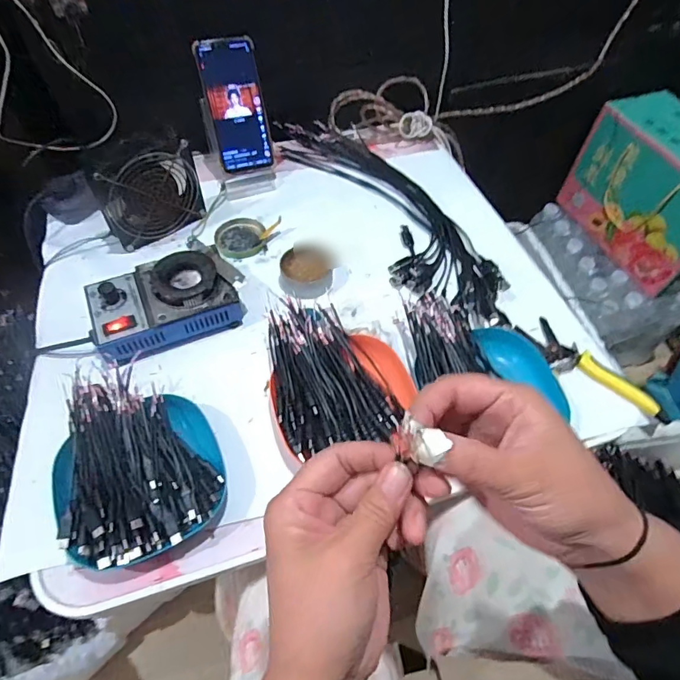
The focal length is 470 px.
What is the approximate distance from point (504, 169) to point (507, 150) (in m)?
0.042

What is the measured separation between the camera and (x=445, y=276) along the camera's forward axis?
587mm

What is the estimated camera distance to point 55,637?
2.366 ft

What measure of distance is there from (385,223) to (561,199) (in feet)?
2.080

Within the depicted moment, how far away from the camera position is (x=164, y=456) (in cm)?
42.2

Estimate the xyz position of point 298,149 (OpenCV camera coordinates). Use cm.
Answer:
(-6.3, -29.0, 71.5)

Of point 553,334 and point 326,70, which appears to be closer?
point 553,334

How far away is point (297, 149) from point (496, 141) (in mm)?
564

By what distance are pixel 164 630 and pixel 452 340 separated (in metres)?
0.723

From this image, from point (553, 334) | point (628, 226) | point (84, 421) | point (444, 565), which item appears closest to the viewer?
point (84, 421)

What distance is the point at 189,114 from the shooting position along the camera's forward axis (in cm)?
70.0

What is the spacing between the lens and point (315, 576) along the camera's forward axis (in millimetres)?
221

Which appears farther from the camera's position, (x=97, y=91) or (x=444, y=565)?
(x=97, y=91)

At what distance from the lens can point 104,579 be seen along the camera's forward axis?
1.258 ft

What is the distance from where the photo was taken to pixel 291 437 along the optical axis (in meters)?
0.422

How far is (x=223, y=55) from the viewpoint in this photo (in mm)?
609

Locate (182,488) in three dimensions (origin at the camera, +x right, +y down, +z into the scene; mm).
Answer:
(-138, 130, 410)

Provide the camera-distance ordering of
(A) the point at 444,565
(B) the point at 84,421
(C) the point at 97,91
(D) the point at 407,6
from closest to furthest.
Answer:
(B) the point at 84,421 → (A) the point at 444,565 → (C) the point at 97,91 → (D) the point at 407,6

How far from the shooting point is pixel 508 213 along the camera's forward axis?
1130 mm

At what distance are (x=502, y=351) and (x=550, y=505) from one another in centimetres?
28.4

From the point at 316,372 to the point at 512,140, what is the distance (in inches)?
33.85

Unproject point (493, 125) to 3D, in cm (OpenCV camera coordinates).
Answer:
(34.1, -47.6, 104.1)
